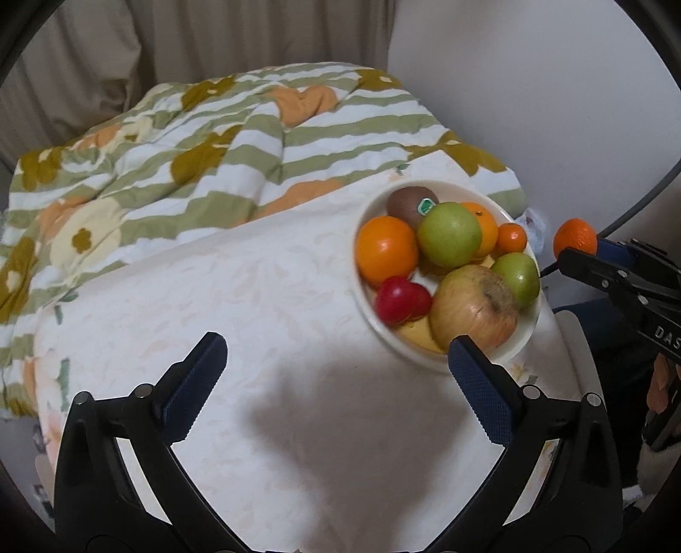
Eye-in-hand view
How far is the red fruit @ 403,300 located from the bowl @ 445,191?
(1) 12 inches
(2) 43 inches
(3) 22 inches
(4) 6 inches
(4) 6 inches
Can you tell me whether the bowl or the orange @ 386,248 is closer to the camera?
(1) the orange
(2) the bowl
(1) the orange
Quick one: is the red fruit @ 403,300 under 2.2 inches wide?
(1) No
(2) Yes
(2) Yes
